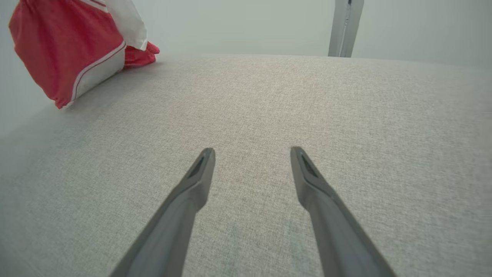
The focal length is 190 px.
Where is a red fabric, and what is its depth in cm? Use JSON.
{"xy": [139, 58], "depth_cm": 42.5}
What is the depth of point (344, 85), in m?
0.27
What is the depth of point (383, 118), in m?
0.21
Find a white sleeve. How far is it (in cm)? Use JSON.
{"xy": [127, 28], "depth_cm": 33.2}
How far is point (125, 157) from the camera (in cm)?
23.4
